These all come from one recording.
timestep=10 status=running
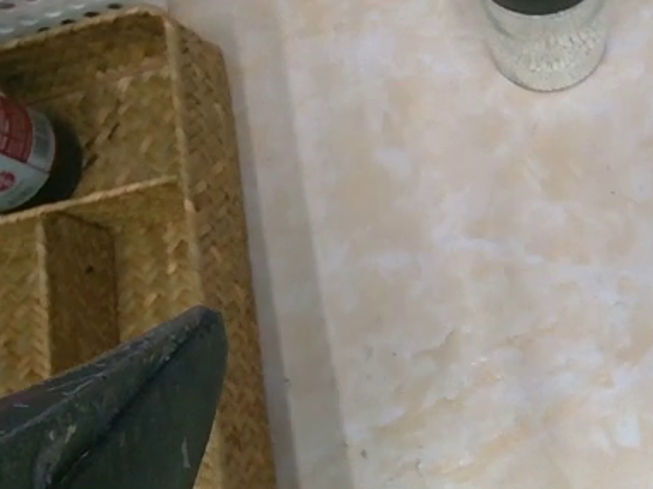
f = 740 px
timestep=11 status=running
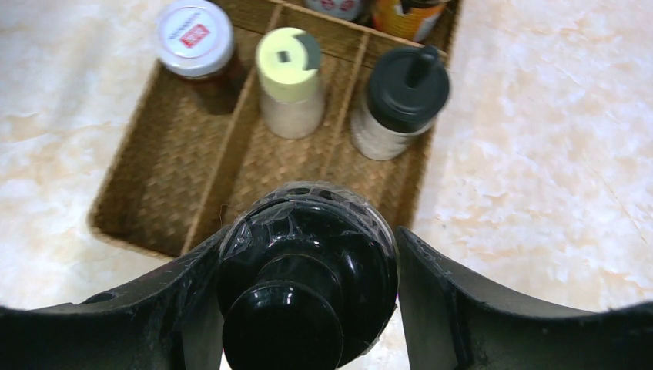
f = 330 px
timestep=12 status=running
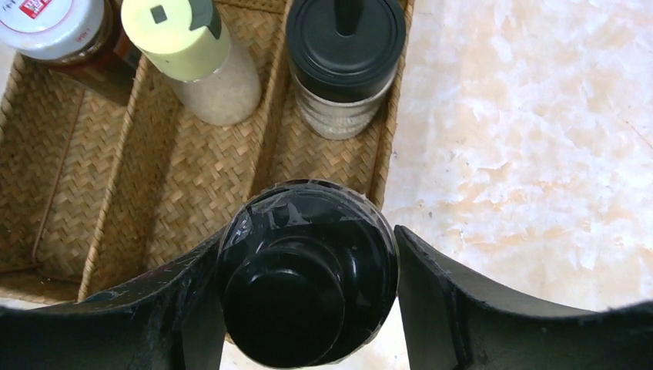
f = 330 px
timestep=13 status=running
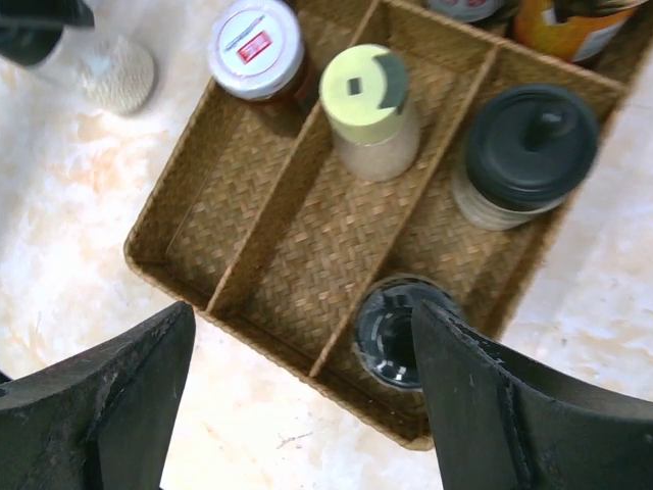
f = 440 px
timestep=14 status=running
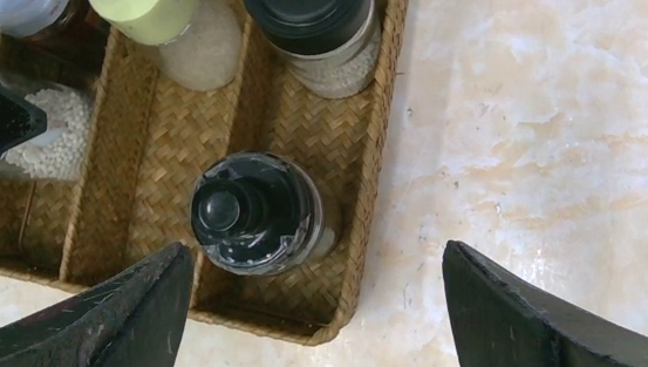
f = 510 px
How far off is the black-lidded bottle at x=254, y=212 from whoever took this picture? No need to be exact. Roughly 0.21 metres.
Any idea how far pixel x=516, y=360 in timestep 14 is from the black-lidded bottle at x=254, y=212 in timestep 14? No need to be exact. They're about 0.13 metres apart.
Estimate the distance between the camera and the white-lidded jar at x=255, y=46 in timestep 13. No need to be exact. About 0.27 metres.
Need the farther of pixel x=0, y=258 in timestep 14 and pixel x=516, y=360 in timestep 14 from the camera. The farther one is pixel x=0, y=258 in timestep 14.
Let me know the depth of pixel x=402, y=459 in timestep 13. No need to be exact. 0.33 metres.
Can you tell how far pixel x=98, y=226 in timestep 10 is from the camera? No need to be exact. Approximately 0.45 metres.
